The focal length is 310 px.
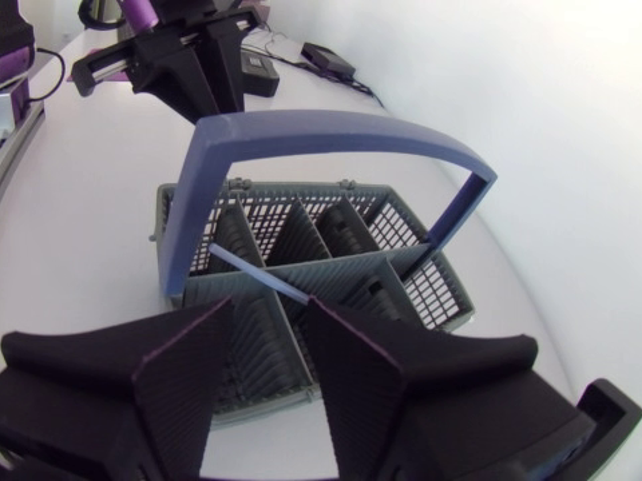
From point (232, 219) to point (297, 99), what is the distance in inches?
22.16

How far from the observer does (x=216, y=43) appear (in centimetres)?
16.7

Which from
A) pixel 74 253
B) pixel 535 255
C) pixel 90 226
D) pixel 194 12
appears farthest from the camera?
pixel 535 255

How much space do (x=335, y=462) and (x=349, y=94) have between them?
3.036 ft

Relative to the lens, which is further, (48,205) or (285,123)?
(48,205)

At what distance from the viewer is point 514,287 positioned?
531 millimetres

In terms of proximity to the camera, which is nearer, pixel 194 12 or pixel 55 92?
pixel 194 12

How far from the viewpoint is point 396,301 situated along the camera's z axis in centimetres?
22.6

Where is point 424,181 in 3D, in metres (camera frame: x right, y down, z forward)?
(0.235, -0.129, 0.647)

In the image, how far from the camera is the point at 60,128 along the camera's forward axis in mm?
310

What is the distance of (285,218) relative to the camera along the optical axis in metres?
0.256

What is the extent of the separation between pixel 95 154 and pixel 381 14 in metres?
1.046

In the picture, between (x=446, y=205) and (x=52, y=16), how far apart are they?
9.859 ft

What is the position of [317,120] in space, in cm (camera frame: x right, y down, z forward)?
(0.0, -4.2, 10.3)

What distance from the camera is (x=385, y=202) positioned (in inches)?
11.87

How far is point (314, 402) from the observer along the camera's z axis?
24.5cm

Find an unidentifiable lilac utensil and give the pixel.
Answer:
[258,271]

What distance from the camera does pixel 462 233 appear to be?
565 mm
